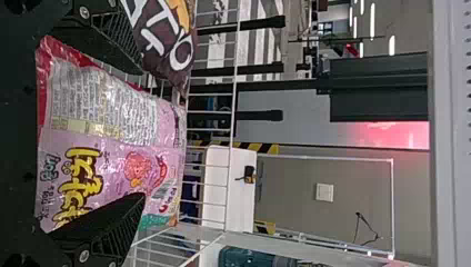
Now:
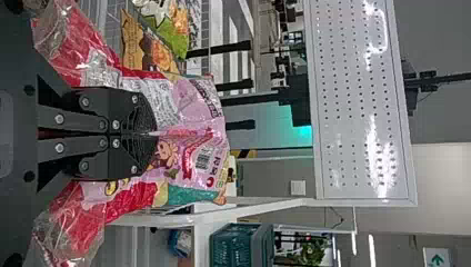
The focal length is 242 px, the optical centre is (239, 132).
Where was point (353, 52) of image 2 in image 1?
out of view
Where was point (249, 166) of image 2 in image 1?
[270, 162]
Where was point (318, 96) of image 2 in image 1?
[452, 65]
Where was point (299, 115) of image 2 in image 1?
[339, 108]
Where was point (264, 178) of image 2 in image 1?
[286, 178]
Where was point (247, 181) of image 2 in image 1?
[265, 180]
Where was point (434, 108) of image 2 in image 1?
out of view
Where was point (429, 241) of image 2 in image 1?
out of view
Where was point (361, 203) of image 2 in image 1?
out of view
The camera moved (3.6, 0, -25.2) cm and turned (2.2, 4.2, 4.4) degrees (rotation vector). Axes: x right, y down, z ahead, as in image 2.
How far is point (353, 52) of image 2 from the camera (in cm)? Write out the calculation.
Same point in image 1: out of view, so can't triangulate
Estimated depth ≈ 53.3 cm
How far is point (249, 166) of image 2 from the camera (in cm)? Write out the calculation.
Same point in image 1: (270, 162)
Lens distortion: small
Corrected for the turn = (270, 162) rotated by (-2.2, -4.2, -4.4) degrees = (255, 169)
Parallax in x = 255 - 249 = 6 px, too small to triangulate
Estimated depth ≈ 223.0 cm
